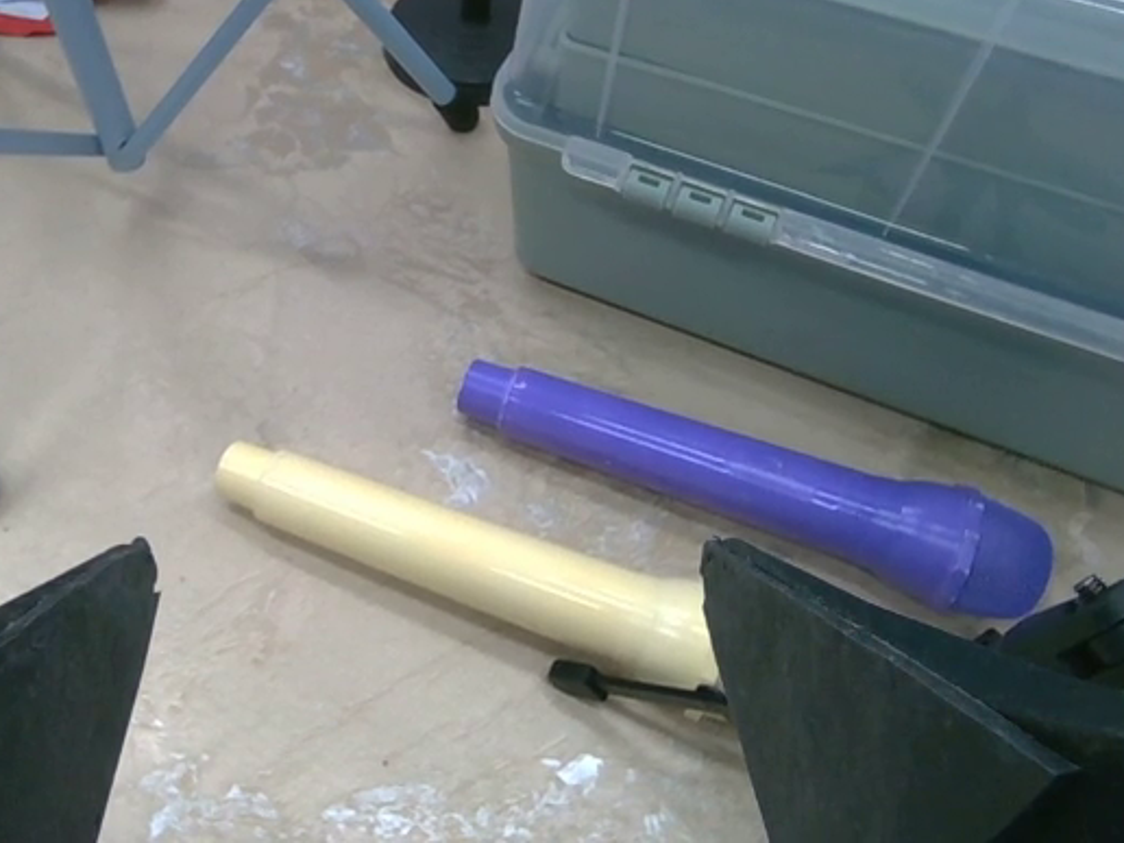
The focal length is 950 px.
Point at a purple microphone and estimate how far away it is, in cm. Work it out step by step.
Location: (922, 532)
Endpoints: (474, 419), (1048, 573)
Size in pixels = √((1048 − 474)² + (573 − 419)²) = 594 px
Real size ≈ 22.3 cm
Depth = focal length × real size / size in pixels = 950 × 22.3 / 594 = 35.7 cm
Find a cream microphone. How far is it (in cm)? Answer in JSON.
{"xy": [613, 613], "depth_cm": 33.6}
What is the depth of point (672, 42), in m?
0.32
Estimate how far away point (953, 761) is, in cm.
7.6
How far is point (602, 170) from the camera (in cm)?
35.8
